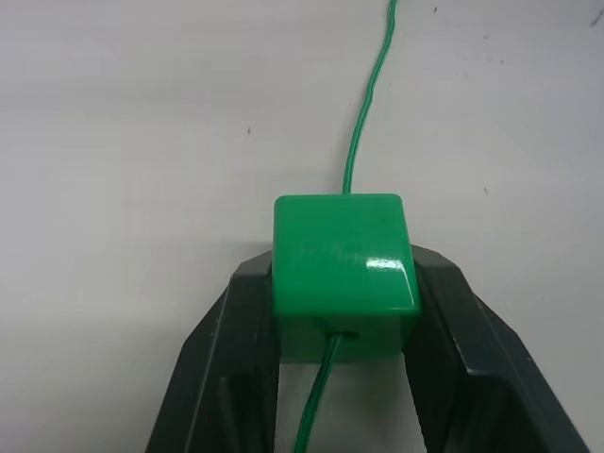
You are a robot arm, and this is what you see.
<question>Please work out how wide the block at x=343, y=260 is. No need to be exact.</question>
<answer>0.03 metres.</answer>
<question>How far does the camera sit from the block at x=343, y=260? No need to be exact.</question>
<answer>0.07 metres.</answer>
